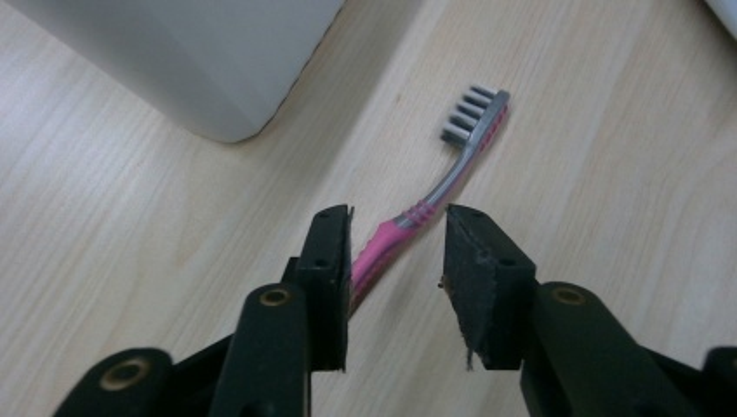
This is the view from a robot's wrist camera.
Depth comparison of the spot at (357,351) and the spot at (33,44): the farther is the spot at (33,44).
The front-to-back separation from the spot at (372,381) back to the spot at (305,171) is 3.1 centimetres.
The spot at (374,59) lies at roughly 17.8 centimetres from the camera.
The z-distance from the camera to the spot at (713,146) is 13.8 centimetres.
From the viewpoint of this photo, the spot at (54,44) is 22.8 centimetres away.
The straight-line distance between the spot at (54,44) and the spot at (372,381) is 26.9 centimetres.
